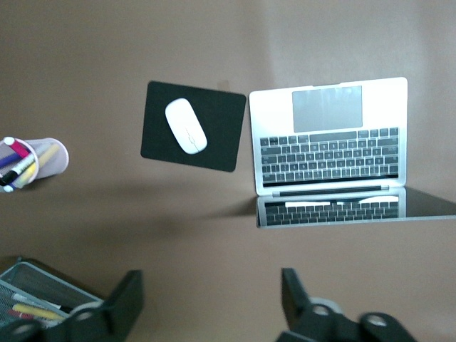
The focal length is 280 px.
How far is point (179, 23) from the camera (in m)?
0.543
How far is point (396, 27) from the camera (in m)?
0.512
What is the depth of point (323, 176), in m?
0.560
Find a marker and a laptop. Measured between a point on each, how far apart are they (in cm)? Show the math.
Marker: at (15, 145), depth ≈ 51.2 cm
Laptop: at (330, 142), depth ≈ 54.9 cm
Gap across the image ≈ 60.2 cm
Depth gap = 54.9 - 51.2 = 3.7 cm
Total distance = √(gap across the image² + depth gap²) = √(60.2² + 3.7²) = 60.3 cm
